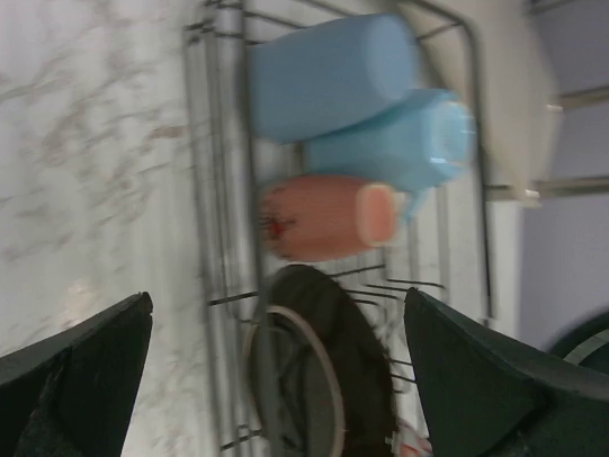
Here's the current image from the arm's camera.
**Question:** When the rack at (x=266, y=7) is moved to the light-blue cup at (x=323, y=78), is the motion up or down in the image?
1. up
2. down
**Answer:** 2

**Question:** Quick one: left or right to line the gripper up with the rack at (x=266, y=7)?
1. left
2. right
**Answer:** 1

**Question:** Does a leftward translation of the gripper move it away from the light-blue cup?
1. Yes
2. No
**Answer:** 1

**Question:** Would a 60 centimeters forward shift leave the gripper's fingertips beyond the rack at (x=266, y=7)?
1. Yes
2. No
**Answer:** 1

